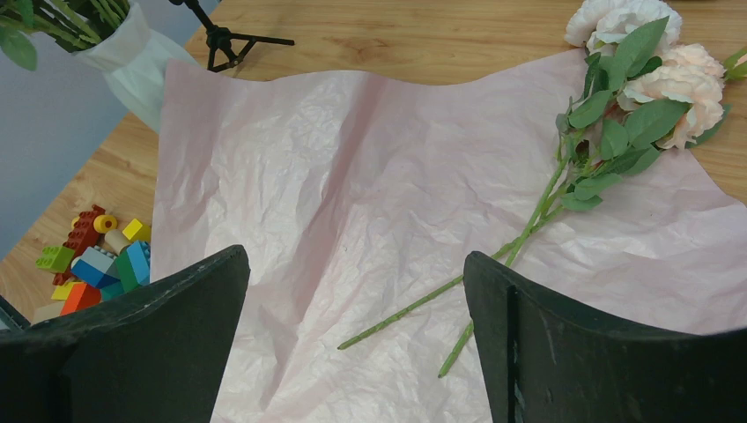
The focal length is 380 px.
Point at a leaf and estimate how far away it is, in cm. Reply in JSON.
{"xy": [652, 121], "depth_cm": 32.1}
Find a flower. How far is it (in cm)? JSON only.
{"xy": [677, 83], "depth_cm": 31.0}
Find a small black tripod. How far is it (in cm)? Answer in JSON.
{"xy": [221, 35], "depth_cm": 60.2}
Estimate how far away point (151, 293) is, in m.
0.095
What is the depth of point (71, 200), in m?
0.625
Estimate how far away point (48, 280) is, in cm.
54.5
